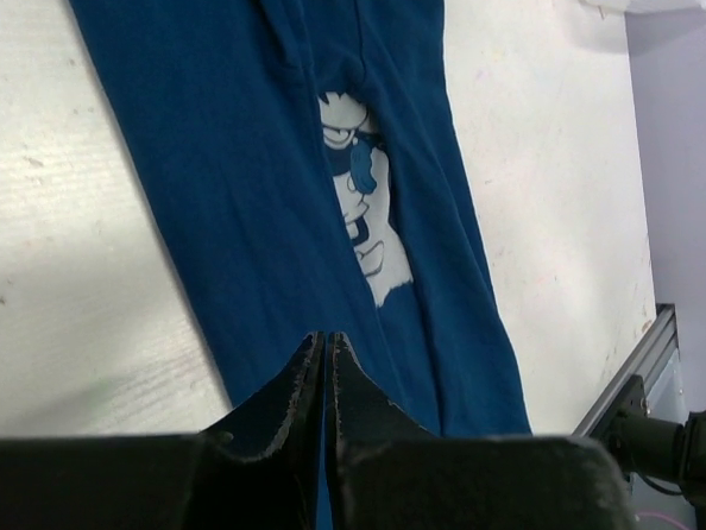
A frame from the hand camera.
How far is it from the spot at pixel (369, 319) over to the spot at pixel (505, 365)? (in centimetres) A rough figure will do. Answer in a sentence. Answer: The actual distance between the spot at pixel (369, 319) and the spot at pixel (505, 365) is close to 15 centimeters.
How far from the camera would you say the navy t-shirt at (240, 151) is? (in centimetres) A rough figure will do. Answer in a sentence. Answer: The navy t-shirt at (240, 151) sits 21 centimeters from the camera.
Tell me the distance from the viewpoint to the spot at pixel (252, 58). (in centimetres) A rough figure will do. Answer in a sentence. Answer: The spot at pixel (252, 58) is at a depth of 21 centimeters.
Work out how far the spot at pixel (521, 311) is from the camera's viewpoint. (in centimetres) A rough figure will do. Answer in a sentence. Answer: The spot at pixel (521, 311) lies at roughly 39 centimeters from the camera.
